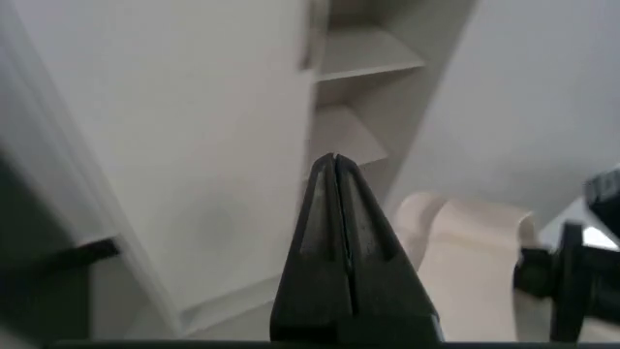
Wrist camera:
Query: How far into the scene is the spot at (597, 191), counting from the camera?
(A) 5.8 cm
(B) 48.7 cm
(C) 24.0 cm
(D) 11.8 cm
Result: (C) 24.0 cm
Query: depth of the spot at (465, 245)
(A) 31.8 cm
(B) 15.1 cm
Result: (A) 31.8 cm
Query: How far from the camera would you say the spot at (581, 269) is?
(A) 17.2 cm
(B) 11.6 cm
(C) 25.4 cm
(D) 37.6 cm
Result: (C) 25.4 cm
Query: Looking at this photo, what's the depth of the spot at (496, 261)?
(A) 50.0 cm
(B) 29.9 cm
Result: (B) 29.9 cm
